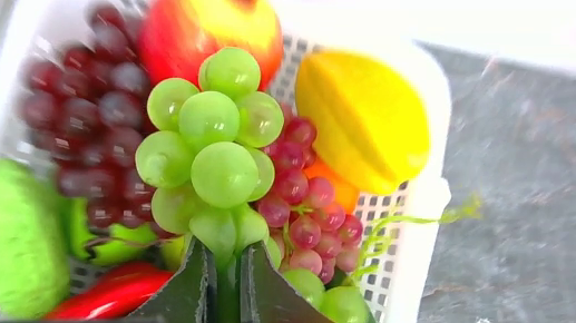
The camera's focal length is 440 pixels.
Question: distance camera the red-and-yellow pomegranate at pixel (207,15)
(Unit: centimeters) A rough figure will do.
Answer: 20 centimeters.

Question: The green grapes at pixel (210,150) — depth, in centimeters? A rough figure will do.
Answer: 12 centimeters.

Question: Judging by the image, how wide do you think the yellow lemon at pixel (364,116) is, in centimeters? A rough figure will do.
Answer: 6 centimeters.

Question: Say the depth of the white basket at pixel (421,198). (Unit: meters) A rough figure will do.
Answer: 0.26 meters.

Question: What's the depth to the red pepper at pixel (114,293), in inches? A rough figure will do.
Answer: 9 inches.

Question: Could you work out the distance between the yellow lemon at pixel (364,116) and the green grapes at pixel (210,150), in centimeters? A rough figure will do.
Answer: 14 centimeters.

